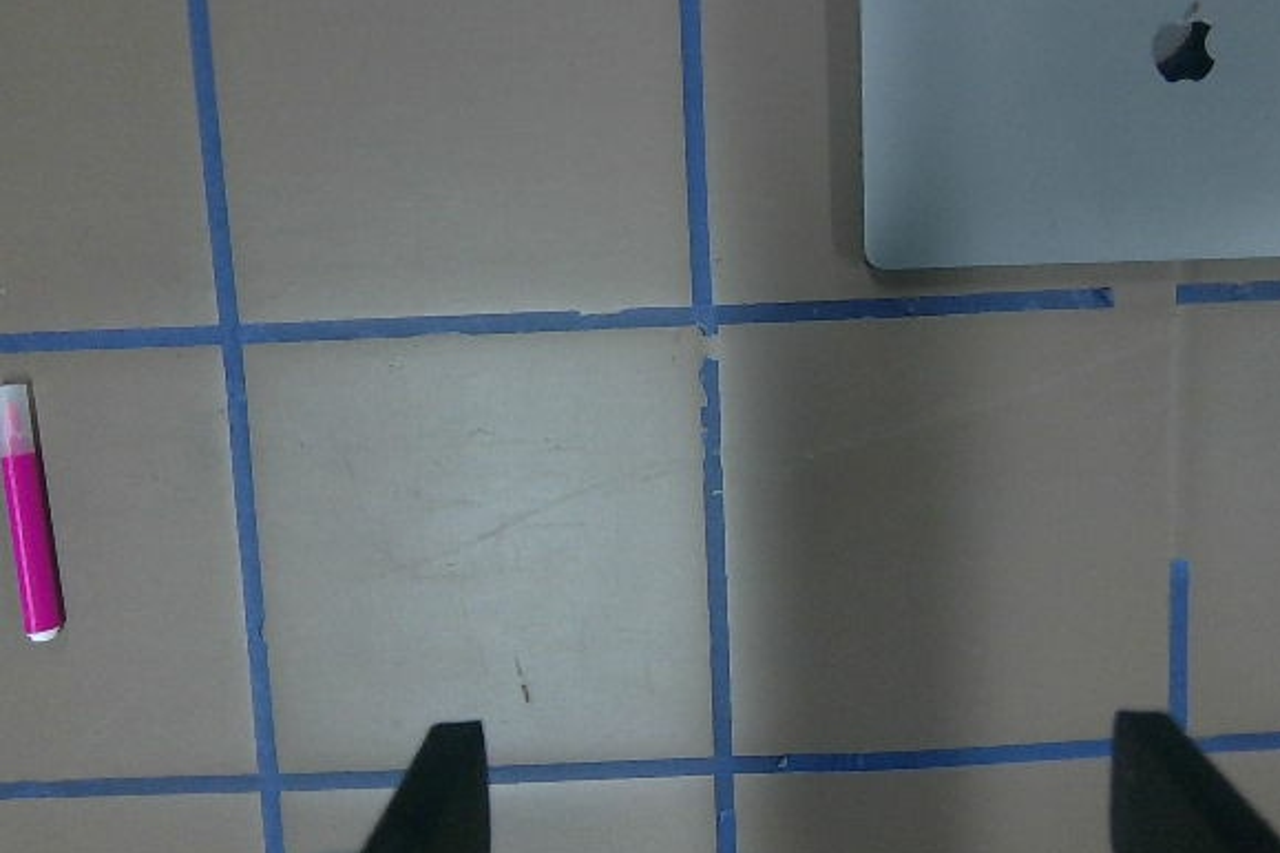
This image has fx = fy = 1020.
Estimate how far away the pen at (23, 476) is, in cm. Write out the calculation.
Physical span ≈ 13.3 cm
Opposite edges: (10, 382), (46, 638)
Span in the image = √((46 - 10)² + (638 - 382)²) = 259 px
Distance = focal length × physical span / span in the image = 1020 × 13.3 / 259 = 52.4 cm
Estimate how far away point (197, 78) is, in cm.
50.4
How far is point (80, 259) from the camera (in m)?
0.51
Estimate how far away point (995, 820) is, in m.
0.55
